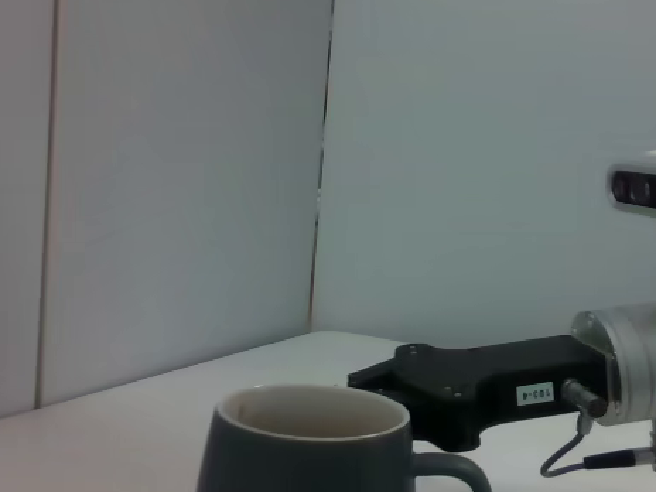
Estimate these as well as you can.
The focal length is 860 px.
Camera-wise, the cup near (306, 479) or the spot at pixel (593, 200), which is closer? the cup near (306, 479)
Distance between the spot at pixel (533, 359) and the cup near (306, 479) please
Give it in centimeters. No need to be exact. Say it as you would aloud. seventeen centimetres
what is distance of the spot at pixel (359, 423) to the camera
Give it in centimeters. No need to be exact. Say it as you would aloud. thirty-five centimetres
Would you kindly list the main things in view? A mug, a robot gripper with a cable, a camera-like device, a white surface and pale wall panels.
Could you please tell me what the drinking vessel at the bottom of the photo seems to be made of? It seems to be made of glazed ceramic.
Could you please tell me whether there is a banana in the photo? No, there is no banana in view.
